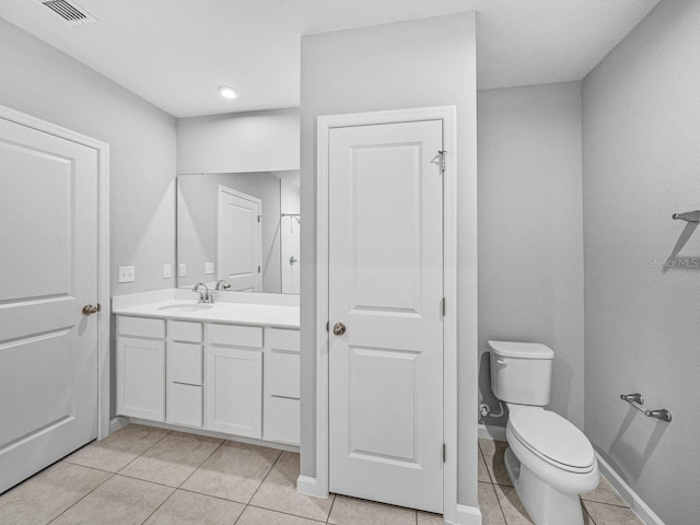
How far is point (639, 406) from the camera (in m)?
1.512
